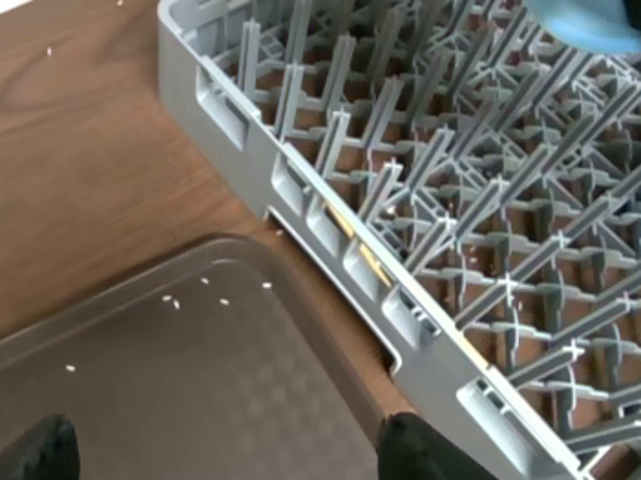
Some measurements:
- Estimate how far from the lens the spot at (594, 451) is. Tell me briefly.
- About 0.44 m.
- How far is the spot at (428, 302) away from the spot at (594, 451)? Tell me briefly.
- My estimate is 0.18 m.
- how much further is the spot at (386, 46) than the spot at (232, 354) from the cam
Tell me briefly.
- Roughly 0.09 m.
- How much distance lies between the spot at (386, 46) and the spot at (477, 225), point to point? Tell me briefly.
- Approximately 0.17 m.
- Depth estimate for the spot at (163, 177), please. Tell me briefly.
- Looks like 0.49 m.
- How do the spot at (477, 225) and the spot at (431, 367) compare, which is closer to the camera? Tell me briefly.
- The spot at (431, 367) is closest.
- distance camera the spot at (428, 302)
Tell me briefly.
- 0.37 m, roughly.
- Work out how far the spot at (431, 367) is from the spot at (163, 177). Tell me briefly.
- The distance is about 0.26 m.
